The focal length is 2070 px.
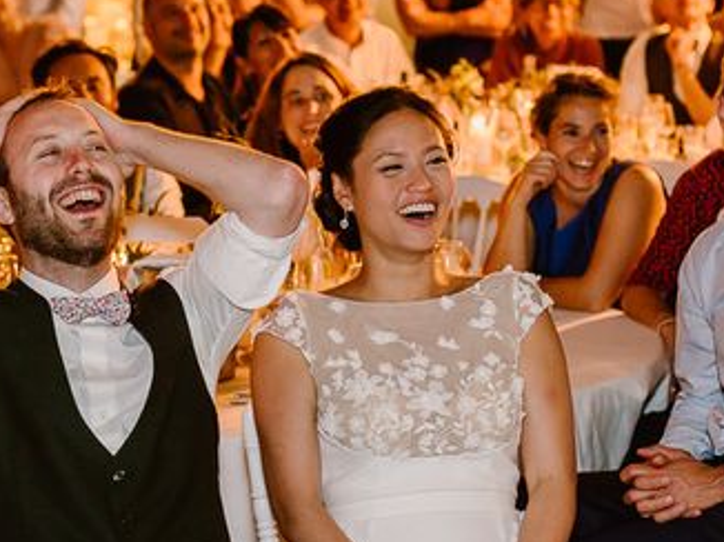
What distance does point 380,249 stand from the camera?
3266 mm

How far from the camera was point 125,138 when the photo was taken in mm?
2941

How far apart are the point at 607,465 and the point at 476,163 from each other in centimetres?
248

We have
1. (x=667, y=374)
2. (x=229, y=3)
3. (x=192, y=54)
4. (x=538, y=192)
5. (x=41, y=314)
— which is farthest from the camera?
(x=229, y=3)

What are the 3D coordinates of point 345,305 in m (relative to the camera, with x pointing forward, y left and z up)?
(3.21, 0.03, -0.05)

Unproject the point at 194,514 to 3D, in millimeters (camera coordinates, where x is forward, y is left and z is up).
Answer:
(2855, 232, -337)

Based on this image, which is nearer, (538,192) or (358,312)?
(358,312)

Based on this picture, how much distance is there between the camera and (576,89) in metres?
4.75

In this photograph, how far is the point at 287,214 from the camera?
2944mm

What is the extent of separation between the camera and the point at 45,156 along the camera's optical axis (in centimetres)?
288

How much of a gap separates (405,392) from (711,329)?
0.80 m

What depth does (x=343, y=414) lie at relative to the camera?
10.2ft

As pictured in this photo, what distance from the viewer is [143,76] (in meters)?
6.47

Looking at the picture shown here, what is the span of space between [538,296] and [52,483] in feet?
2.81

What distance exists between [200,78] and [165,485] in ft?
12.7

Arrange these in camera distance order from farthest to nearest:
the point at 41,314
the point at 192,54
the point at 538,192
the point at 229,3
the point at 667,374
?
the point at 229,3, the point at 192,54, the point at 538,192, the point at 667,374, the point at 41,314

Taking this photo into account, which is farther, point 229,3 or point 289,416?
point 229,3

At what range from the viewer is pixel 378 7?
1199cm

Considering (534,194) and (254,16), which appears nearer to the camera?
(534,194)

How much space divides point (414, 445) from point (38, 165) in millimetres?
715

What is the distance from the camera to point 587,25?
965 centimetres

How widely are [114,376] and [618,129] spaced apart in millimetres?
3674

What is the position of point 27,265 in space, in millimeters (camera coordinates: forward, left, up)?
(2958, 481, 8)
